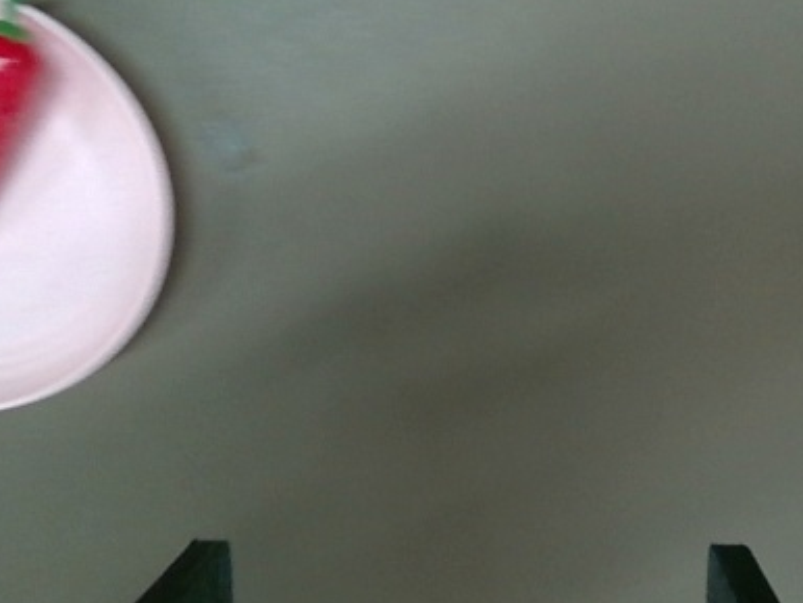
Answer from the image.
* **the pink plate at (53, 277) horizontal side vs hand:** left
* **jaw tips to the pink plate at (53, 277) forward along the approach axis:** 23.0 cm
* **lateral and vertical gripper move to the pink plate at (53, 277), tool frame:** left by 22.0 cm and up by 3.1 cm
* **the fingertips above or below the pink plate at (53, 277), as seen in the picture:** below
